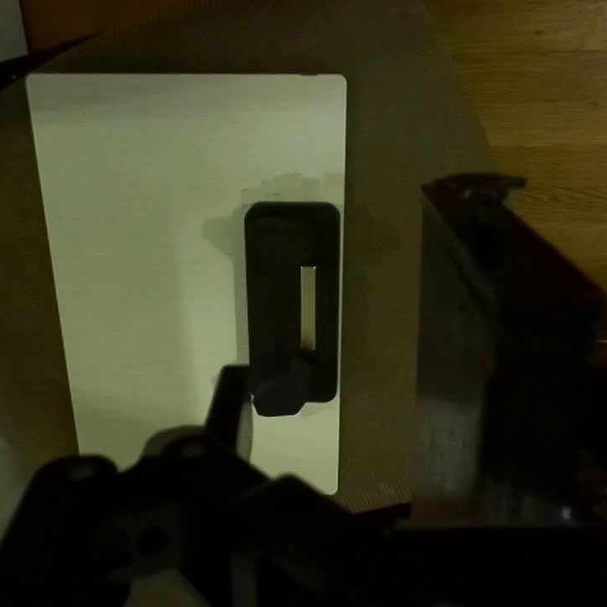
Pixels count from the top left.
length of the black fitting: 134mm
the black fitting - width: 60mm
depth at the black fitting: 381mm
distance the pale plate at (142, 212) to the black fitting at (276, 245): 92mm
